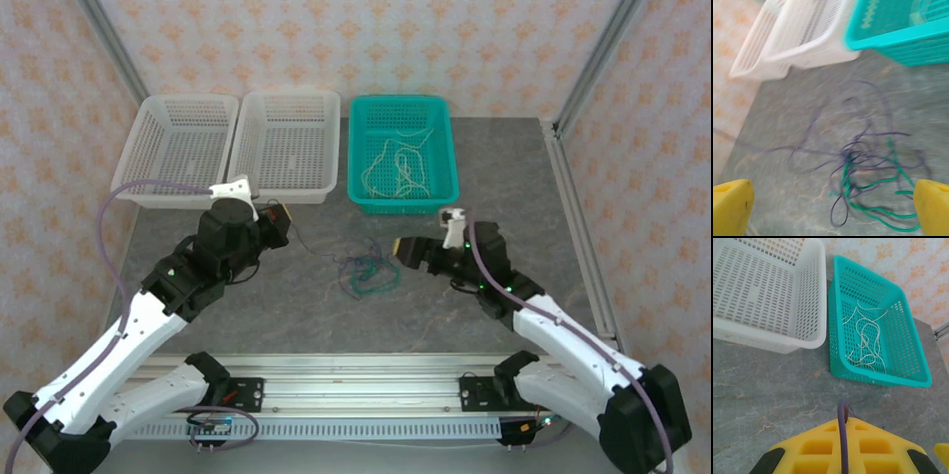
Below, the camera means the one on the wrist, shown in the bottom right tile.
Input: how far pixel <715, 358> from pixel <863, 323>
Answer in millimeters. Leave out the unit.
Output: 405
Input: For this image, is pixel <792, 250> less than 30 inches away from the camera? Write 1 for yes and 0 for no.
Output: 1
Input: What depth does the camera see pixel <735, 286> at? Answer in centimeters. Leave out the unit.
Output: 42.9
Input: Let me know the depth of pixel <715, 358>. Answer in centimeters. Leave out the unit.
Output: 34.9
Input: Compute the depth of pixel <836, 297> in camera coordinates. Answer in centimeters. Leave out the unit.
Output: 42.3
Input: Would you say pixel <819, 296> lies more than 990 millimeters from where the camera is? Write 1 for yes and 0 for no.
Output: 0
